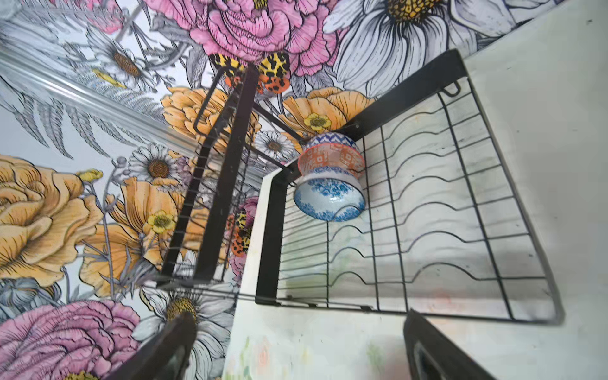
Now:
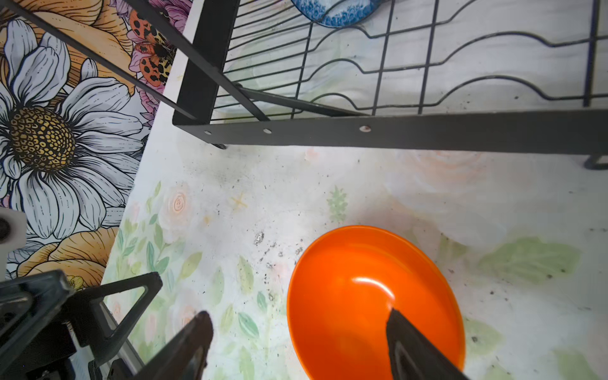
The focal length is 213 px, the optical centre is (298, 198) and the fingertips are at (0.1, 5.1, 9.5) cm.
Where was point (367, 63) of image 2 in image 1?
[364, 250]
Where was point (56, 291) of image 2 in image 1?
out of view
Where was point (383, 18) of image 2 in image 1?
[366, 219]
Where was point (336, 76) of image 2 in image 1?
[348, 257]
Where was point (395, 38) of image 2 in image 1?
[376, 233]
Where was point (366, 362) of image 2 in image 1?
out of view
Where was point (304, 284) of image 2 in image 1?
out of view
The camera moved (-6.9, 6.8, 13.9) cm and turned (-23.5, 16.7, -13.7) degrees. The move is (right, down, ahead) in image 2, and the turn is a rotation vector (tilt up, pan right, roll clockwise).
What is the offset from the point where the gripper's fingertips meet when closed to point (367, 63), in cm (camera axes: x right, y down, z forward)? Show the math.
Match in image 1: (364, 250)
Lens distortion: small, but non-square pixels can throw off triangulation
Estimated depth ~ 21.3 cm
Right of the camera ~ 6.9 cm
Down from the camera ~ -12.6 cm
From the fingertips = (right, down, depth) - fingertips = (6.9, -12.6, 21.3) - (0.1, 5.1, 9.5) = (6.8, -17.7, 11.8) cm
Would the fingertips close on that exact spot? no
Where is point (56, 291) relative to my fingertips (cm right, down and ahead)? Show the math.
Match in image 1: out of view, so can't triangulate
Estimated depth ~ 11.2 cm
Right of the camera ~ -12.8 cm
Down from the camera ~ 4.5 cm
From the fingertips = (right, down, depth) - fingertips = (-12.8, 4.5, 11.2) - (0.1, 5.1, 9.5) = (-12.9, -0.6, 1.7) cm
Would the fingertips close on that exact spot? no
